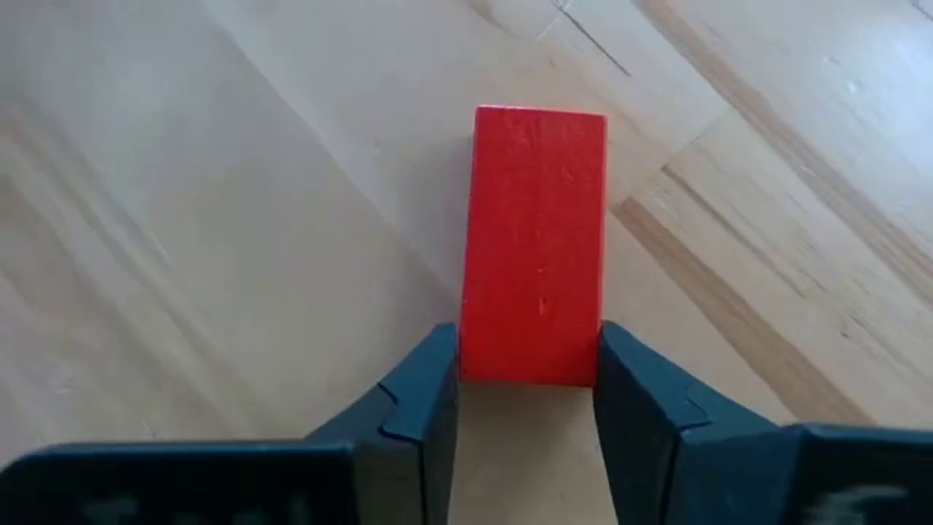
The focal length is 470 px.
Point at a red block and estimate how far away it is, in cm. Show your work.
Position in the image: (532, 279)
Edges: (526, 381), (542, 110)
Span in the image = √((542 − 526)² + (381 − 110)²) = 271 px
Physical span ≈ 5.2 cm
Depth = focal length × physical span ÷ span in the image = 470 × 5.2 ÷ 271 = 9.0 cm
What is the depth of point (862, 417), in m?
0.105
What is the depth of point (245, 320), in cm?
10.2
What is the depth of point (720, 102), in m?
0.111
